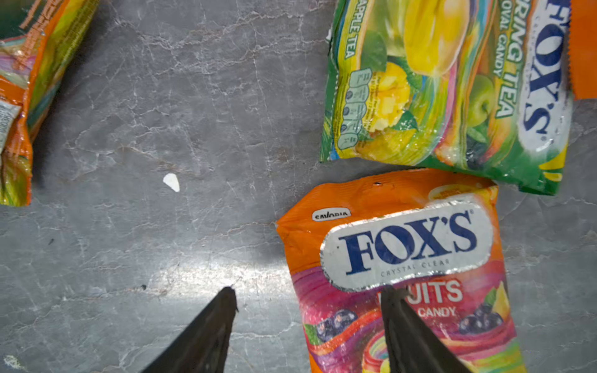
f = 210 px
[request] Which half of the photo, right or left, would you crop off to get rid of the green packet located at (448,92)?
[reply] right
[request] If this image loads line by line from the bottom up, which of the half-cropped orange plastic packet located at (403,228) or the green packet located at (448,92) appears on screen first?
[reply] the half-cropped orange plastic packet
[request] If I add a logo on one half, which half keeps it off the half-cropped orange plastic packet located at (403,228), right or left?
[reply] left
